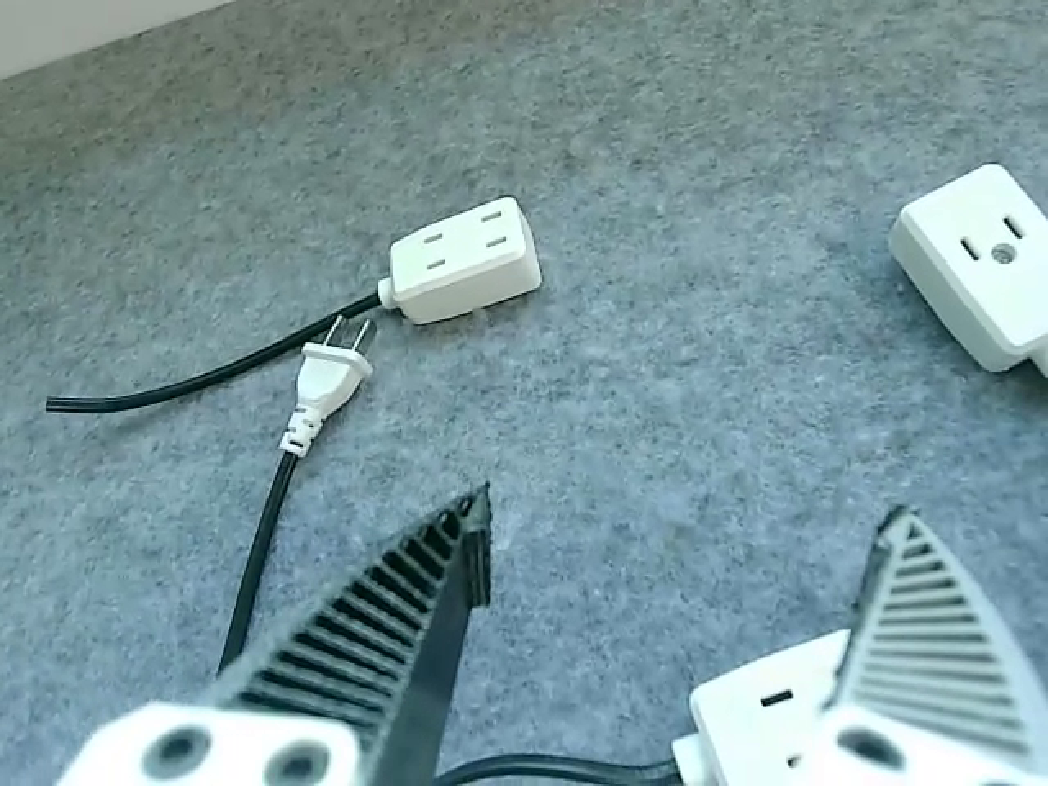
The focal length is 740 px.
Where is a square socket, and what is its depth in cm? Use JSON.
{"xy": [981, 264], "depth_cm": 18.8}
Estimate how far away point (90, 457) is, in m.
0.264
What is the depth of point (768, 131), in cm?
25.6
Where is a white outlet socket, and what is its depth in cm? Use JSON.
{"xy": [768, 721], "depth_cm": 15.5}
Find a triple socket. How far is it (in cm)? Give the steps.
Pixel: (467, 264)
Edges: (390, 290), (533, 238)
Size in the image = sqrt((533 - 390)^2 + (290 - 238)^2) = 152 px
Real size ≈ 5.0 cm
Depth = focal length * real size / size in the image = 740 * 5.0 / 152 = 24.3 cm
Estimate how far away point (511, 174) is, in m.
0.280
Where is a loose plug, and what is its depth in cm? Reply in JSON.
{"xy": [329, 374], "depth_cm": 24.2}
